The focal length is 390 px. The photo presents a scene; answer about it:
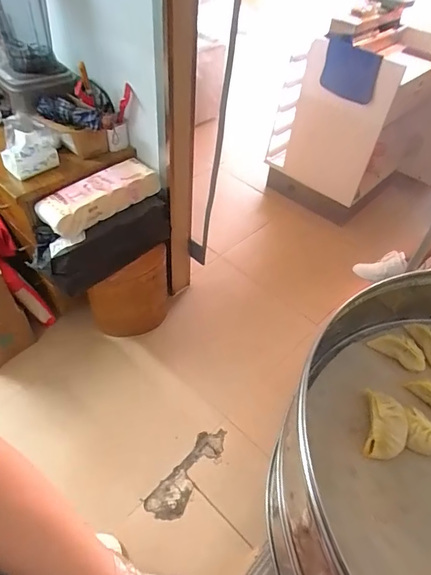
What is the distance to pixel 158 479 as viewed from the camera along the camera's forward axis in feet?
4.307

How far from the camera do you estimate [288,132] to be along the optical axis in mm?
2163

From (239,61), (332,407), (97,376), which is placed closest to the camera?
(332,407)

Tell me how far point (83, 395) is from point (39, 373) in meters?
0.221

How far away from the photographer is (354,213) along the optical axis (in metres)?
2.459

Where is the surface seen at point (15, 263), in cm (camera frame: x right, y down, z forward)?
(-79.4, -9.6, 153.9)

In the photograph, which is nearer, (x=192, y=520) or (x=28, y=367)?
(x=192, y=520)

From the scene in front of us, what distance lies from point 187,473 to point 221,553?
0.853 feet

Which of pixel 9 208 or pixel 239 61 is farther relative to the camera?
pixel 239 61

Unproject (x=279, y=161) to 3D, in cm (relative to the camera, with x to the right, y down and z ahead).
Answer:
(39.2, -76.5, 235.6)

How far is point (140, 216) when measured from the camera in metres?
1.370

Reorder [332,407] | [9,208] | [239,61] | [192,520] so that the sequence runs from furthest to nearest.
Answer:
1. [239,61]
2. [9,208]
3. [192,520]
4. [332,407]

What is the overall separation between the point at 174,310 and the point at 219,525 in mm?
915

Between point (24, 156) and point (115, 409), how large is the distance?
93.7 cm

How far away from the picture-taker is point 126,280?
59.26 inches

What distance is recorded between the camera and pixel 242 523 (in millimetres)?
1218

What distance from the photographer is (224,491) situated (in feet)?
4.259

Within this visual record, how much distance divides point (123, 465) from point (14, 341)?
0.659 metres

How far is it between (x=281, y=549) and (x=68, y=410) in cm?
122.3

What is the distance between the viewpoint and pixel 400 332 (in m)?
0.563

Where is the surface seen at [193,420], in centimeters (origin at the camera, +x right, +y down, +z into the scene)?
(-8.2, 50.1, 146.1)

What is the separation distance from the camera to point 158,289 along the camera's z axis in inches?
62.60
